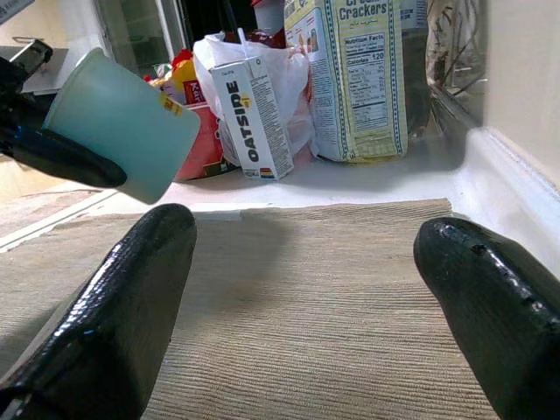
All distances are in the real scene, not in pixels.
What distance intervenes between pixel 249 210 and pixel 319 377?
169 mm

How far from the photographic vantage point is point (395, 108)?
33.0cm

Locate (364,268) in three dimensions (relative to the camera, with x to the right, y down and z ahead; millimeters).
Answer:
(39, 28, 165)

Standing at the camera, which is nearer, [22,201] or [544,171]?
[544,171]

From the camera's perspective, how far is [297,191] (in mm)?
299

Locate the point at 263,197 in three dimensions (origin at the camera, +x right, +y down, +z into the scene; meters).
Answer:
(-0.014, -0.008, 0.300)

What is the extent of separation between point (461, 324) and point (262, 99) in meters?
0.277

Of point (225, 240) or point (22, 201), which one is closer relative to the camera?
point (225, 240)

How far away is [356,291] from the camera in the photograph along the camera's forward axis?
0.487ft

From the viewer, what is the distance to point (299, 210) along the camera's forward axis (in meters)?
0.250

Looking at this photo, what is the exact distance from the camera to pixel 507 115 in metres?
0.193

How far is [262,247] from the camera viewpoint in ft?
0.681

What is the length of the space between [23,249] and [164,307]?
0.267m

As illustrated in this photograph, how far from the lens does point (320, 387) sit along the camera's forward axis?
0.352 ft

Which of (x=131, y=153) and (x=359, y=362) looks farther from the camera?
(x=131, y=153)

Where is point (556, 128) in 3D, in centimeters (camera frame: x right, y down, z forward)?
(10.2, -2.9, 13.0)

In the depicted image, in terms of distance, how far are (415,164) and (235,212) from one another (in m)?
0.161

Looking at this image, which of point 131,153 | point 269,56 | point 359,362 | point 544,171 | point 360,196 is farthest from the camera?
point 269,56

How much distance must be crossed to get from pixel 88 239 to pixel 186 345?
182mm

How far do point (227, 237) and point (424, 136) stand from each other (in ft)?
0.890

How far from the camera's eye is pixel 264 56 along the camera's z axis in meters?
0.324

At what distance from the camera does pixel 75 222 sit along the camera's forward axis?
0.318 m

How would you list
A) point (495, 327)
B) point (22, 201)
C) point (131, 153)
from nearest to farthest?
point (495, 327), point (131, 153), point (22, 201)
